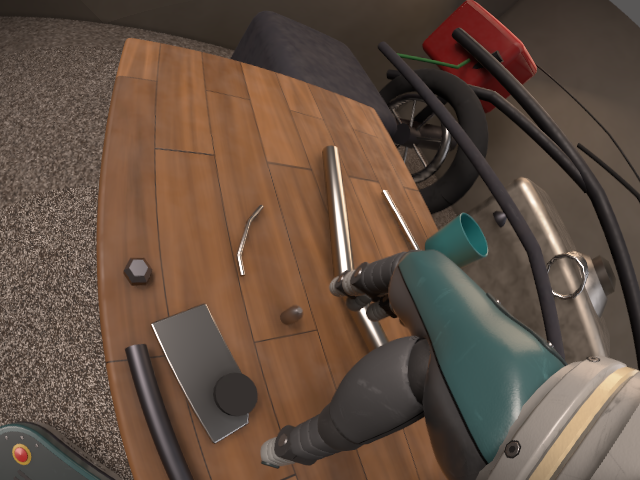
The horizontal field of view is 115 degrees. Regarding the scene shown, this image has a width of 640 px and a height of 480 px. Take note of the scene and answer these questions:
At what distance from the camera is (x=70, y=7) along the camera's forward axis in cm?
113.7

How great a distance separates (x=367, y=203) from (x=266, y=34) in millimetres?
1153

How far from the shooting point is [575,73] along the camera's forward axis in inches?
66.97

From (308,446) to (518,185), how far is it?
4.793ft

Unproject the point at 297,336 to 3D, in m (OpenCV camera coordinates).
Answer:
(-0.024, 0.104, 0.333)

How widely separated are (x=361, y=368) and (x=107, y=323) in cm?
23.5

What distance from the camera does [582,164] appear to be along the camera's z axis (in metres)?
1.12

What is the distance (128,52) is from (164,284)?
38.8cm

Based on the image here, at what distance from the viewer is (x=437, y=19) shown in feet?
6.89

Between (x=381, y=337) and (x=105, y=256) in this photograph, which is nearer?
(x=105, y=256)

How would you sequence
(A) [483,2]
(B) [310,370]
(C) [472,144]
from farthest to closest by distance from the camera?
(A) [483,2] → (C) [472,144] → (B) [310,370]

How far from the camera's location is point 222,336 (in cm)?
28.5

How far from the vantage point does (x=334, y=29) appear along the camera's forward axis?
203.3 centimetres

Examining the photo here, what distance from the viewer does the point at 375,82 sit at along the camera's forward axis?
2.66 metres

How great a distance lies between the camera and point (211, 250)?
32.4 centimetres

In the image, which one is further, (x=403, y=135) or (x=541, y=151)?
(x=541, y=151)

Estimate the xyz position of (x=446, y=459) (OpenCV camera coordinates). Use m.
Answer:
(0.033, 0.057, 0.065)

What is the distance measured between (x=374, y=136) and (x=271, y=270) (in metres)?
0.46

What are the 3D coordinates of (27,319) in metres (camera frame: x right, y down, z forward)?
(-0.870, 0.236, 0.649)

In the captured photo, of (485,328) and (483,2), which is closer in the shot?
(485,328)

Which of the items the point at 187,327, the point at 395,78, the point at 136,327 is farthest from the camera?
the point at 395,78

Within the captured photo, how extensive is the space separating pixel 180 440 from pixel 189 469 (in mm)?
28

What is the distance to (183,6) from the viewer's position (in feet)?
4.94
